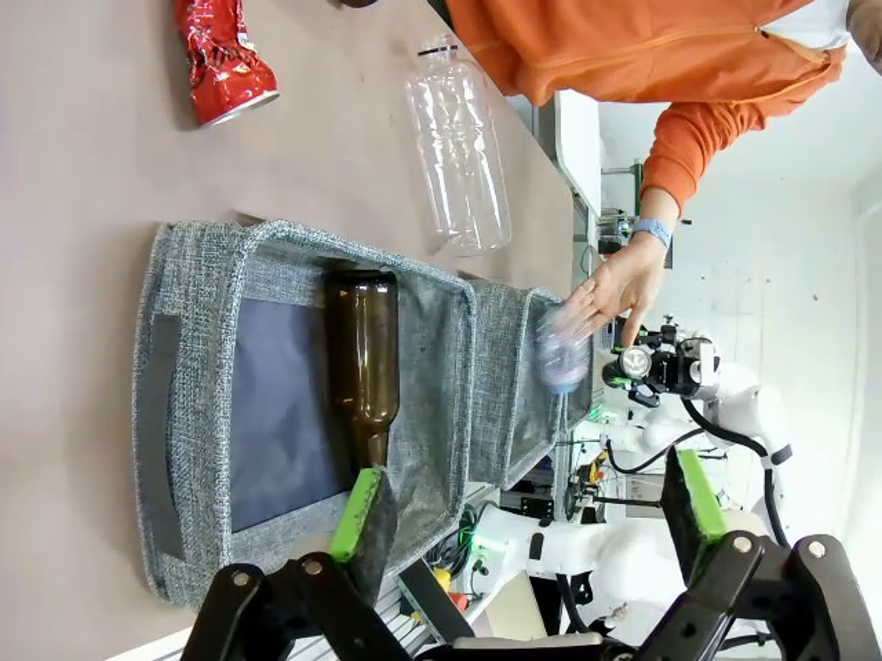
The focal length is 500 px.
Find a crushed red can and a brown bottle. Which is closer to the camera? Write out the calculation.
Crushed red can: at (230, 81), depth ~ 23.4 cm
Brown bottle: at (360, 296), depth ~ 36.1 cm
Compare the depths: 23.4 < 36.1
Closer: crushed red can
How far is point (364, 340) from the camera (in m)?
0.368
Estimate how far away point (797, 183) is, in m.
2.777
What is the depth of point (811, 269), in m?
2.752
